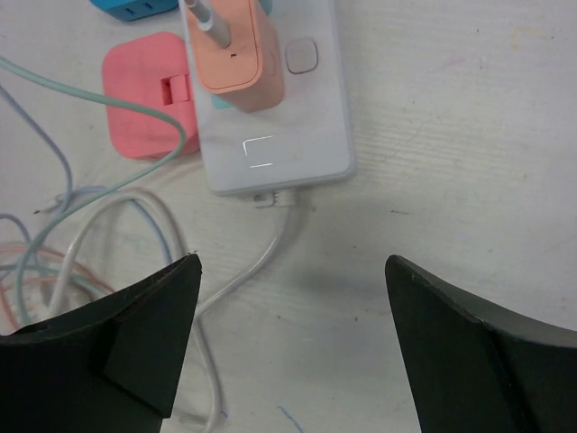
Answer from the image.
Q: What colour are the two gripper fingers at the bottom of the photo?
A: The gripper fingers are black.
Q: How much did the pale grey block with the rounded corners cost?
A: I can't tell from the photo how much it cost.
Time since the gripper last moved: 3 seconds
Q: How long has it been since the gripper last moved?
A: 3 seconds
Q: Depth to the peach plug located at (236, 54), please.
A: Roughly 13.4 cm.
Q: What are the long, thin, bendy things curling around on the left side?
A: Cables or cords
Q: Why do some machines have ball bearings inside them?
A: Ball bearings reduce friction so that parts can turn smoothly.
